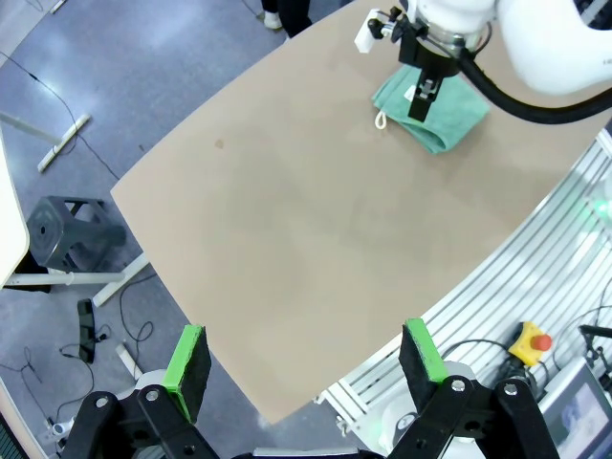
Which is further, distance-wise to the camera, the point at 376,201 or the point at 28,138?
the point at 28,138

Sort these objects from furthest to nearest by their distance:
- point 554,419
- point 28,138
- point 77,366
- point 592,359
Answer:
1. point 28,138
2. point 77,366
3. point 592,359
4. point 554,419

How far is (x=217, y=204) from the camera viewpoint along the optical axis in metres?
0.648

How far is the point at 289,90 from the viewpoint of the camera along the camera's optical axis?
25.88 inches

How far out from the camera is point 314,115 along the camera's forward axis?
64.5 cm

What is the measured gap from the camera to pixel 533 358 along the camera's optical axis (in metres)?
0.606

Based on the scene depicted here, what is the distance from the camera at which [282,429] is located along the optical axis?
1.456m

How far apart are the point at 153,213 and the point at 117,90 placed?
1.579 metres

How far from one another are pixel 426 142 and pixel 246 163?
34.5cm

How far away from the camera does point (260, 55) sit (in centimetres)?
163.3

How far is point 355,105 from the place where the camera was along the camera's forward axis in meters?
0.638

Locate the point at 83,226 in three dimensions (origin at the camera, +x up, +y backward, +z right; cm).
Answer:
(4.1, -135.3, -100.6)

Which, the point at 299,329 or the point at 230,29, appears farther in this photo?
the point at 230,29

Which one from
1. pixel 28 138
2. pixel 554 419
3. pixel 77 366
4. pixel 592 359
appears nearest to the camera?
pixel 554 419

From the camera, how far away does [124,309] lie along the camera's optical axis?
1.597 m

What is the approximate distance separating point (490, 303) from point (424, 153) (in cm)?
37.5

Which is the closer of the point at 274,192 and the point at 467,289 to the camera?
the point at 274,192

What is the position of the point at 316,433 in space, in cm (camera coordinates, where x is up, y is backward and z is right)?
(-92.6, -143.8, 5.4)

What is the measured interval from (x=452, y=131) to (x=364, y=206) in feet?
0.759

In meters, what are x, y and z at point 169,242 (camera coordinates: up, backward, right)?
(-0.014, -0.652, -0.268)

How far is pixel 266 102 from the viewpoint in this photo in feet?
2.164

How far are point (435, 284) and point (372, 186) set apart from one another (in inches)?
8.27

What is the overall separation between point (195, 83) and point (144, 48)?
530mm
